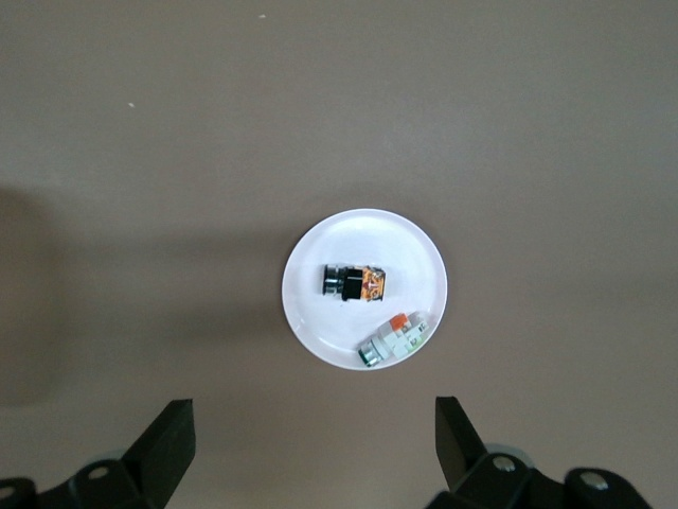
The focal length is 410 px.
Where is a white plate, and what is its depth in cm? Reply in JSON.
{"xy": [331, 326], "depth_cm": 47.8}
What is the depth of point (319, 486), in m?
0.51
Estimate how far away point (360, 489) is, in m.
0.52
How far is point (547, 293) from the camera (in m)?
0.48
